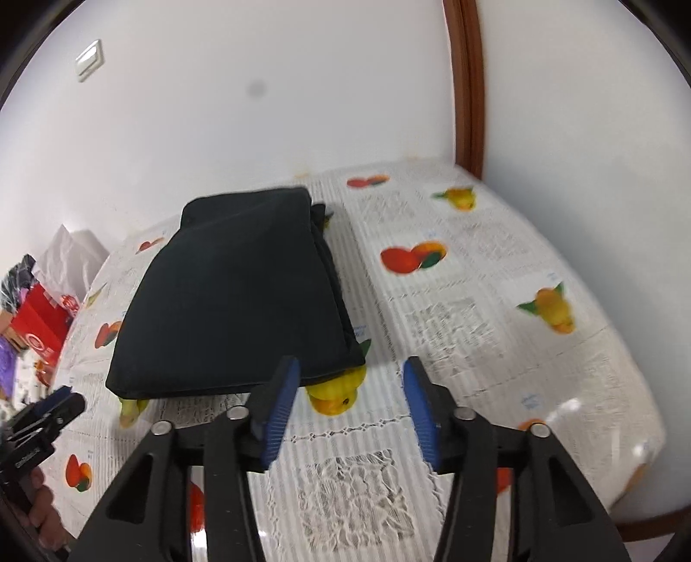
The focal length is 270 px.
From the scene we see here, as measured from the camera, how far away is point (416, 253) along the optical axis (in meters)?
0.316

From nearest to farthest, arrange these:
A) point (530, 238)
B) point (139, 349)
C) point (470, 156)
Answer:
point (139, 349)
point (530, 238)
point (470, 156)

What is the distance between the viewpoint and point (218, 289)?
22.3 centimetres

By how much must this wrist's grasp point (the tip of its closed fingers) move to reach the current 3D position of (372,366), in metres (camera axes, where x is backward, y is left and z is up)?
(-0.096, -0.018, -0.027)

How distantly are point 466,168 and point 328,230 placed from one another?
41.4 centimetres

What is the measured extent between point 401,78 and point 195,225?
498mm

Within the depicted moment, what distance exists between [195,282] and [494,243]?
1.182ft

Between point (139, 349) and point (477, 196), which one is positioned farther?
point (477, 196)

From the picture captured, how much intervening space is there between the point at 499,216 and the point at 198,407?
46.4 centimetres

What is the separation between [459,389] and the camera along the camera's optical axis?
7.75 inches

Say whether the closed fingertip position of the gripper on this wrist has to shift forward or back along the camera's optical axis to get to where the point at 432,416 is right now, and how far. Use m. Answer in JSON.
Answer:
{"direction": "back", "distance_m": 0.054}

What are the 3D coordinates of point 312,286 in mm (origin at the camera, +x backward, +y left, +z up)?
(-213, 30, 6)

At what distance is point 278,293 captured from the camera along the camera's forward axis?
0.211 metres

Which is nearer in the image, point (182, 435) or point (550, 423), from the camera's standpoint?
point (182, 435)

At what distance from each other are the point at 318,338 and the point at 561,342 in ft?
0.782

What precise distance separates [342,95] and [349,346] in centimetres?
50.9

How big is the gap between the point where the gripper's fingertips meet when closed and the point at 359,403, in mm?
91

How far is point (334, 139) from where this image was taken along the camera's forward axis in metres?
0.505

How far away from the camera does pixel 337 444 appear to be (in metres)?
0.182

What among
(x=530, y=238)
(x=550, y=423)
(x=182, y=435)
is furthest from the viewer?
(x=530, y=238)

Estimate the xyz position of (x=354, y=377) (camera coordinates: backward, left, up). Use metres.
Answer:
(-0.220, -0.004, -0.072)

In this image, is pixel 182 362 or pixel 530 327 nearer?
pixel 182 362

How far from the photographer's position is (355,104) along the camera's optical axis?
1.487 ft

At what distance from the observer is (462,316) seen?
24.6 cm

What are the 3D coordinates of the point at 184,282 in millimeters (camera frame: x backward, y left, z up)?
(-240, 174, 12)

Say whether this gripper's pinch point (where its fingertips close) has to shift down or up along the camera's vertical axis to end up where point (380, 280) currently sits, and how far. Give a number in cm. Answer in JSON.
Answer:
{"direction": "up", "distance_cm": 5.1}

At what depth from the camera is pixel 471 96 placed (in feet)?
1.357
